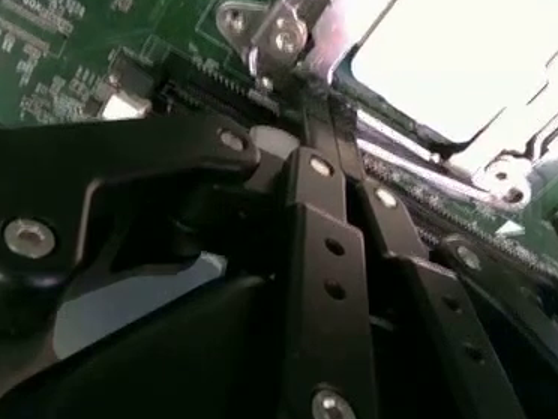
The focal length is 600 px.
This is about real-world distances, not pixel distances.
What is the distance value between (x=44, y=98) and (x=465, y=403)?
133 mm

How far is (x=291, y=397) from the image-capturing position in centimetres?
6.4

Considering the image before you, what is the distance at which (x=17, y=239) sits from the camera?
71 millimetres

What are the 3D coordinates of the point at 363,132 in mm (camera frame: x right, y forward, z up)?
(23, 158, 20)

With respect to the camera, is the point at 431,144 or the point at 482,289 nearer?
the point at 482,289

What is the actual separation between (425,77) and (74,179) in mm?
92

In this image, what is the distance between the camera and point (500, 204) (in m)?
0.174

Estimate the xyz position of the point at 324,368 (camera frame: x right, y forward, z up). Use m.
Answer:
(0.005, 0.069, -0.018)

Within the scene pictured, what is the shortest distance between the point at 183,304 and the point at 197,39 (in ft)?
0.288

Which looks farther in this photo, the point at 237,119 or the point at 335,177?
the point at 237,119

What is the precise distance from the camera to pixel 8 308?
69 mm

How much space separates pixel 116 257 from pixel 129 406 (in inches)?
1.54

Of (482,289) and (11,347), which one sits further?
(482,289)

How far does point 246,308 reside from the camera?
0.084 metres

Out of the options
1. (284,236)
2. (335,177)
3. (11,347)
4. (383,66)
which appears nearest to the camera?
(11,347)

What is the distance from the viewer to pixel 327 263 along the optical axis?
8.7cm

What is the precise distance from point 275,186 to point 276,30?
0.155 feet

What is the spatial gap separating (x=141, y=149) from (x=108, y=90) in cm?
6.9

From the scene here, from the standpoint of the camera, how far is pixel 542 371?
3.78 inches

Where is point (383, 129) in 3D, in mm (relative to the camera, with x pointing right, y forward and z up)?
(27, 157, 21)

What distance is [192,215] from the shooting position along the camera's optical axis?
0.107 m

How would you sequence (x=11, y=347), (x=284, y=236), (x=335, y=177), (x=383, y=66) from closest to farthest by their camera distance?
1. (x=11, y=347)
2. (x=284, y=236)
3. (x=335, y=177)
4. (x=383, y=66)

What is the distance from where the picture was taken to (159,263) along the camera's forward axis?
110 mm
